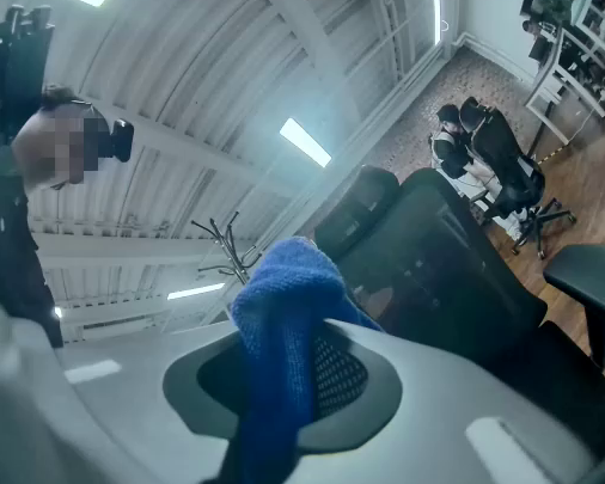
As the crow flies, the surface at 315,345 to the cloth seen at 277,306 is 3 centimeters.
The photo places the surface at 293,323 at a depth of 9 centimeters.
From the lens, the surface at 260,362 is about 8 centimeters away.
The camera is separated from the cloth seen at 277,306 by 9 centimeters.
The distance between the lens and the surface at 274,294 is 9 centimeters.
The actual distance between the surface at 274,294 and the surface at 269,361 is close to 4 centimeters.
